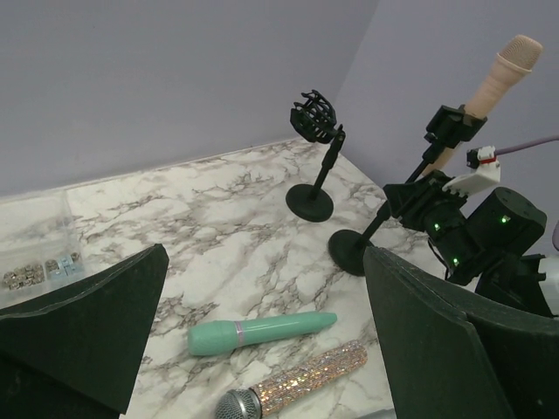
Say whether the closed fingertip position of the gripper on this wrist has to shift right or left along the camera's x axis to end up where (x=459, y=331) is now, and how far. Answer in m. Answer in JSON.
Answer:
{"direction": "right", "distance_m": 0.045}

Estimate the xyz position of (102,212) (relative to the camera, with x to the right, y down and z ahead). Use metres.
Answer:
(-0.312, -0.002, 0.592)

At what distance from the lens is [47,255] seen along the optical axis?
0.50m

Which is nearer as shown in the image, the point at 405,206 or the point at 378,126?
the point at 405,206

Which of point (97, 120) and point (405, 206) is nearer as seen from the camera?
point (405, 206)

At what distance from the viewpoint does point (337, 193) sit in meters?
0.83

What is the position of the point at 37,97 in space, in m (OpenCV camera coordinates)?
(-0.354, -0.169, 0.490)

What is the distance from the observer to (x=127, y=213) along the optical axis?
60.7cm

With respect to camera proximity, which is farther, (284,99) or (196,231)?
(284,99)

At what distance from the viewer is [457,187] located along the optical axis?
19.13 inches

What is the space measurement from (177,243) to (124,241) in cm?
8.5

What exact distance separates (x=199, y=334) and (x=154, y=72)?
43.2cm

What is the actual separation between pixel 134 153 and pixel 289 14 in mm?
408

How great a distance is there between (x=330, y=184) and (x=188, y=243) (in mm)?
398

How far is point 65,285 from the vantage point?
476mm

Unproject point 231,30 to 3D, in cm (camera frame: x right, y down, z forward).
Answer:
(-9.0, -33.1, 61.3)

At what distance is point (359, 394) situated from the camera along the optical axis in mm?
497

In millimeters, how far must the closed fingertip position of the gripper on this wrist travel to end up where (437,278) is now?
70

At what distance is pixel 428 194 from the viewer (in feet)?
1.63

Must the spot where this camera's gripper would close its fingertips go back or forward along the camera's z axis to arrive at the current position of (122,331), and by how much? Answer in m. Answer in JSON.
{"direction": "back", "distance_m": 0.042}

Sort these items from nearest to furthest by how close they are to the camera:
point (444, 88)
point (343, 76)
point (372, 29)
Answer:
point (444, 88) < point (372, 29) < point (343, 76)

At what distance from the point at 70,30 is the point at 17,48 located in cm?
6.8

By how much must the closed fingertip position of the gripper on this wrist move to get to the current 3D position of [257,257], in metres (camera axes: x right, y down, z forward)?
(-0.038, 0.061, 0.471)

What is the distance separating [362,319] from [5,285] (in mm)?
537

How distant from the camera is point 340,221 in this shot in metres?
0.76

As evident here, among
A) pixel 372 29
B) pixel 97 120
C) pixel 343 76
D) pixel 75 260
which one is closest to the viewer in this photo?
pixel 75 260

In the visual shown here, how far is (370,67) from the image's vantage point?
87.0 centimetres
